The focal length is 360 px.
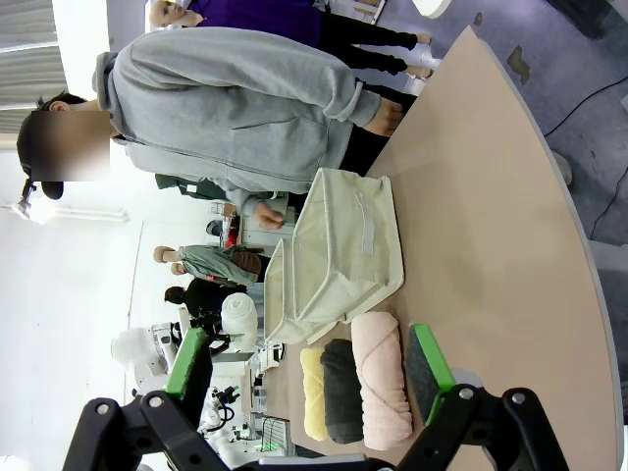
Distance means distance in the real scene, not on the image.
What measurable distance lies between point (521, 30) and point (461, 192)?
1248mm

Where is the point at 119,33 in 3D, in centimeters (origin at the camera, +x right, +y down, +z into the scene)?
(-161.4, -171.8, 224.8)

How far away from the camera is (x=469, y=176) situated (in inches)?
16.90

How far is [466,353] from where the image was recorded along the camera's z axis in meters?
0.402

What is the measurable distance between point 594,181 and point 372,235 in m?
0.878

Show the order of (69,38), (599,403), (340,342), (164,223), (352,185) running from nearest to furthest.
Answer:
(599,403) < (352,185) < (340,342) < (69,38) < (164,223)

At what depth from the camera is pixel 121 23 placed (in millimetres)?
2170

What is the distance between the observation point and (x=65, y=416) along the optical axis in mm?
3156

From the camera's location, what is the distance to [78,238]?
13.876 ft

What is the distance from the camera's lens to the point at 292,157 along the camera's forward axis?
2.566 ft

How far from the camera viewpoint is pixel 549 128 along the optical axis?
104.5 centimetres

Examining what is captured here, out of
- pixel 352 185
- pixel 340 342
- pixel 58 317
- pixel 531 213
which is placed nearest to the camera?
pixel 531 213

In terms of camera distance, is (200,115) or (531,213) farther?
(200,115)

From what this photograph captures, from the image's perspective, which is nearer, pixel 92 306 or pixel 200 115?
pixel 200 115

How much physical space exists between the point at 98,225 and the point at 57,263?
2.753ft

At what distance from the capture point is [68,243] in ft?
13.541

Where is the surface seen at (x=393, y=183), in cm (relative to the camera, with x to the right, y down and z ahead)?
(14.2, -10.6, 62.7)

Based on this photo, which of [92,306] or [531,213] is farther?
[92,306]

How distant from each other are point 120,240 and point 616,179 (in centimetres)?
525.9

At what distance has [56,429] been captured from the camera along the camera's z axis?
3017 millimetres

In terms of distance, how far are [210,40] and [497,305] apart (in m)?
0.626

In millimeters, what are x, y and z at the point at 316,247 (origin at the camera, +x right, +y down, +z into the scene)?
(2, 12, 844)

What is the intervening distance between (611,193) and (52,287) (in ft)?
17.544
